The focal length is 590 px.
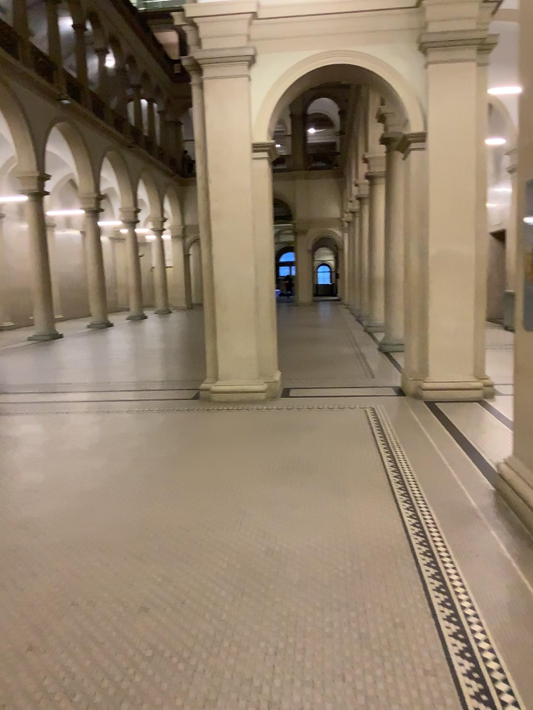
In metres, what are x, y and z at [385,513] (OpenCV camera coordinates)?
(0.78, 1.07, 3.80)

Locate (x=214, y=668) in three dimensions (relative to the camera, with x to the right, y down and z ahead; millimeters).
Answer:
(-206, 1283, 2355)

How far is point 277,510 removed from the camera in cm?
390

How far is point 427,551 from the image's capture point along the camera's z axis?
3271 millimetres

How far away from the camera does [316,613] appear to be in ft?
8.92

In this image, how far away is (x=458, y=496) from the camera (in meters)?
4.05

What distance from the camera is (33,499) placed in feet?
13.9

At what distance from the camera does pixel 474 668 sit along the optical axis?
2301mm

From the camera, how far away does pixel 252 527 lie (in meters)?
3.66

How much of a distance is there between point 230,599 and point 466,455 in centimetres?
271

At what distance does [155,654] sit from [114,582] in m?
0.68

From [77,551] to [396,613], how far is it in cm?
182

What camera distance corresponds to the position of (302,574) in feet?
10.1

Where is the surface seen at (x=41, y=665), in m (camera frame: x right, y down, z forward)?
(-0.90, 1.29, 2.38)

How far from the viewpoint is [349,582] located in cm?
297
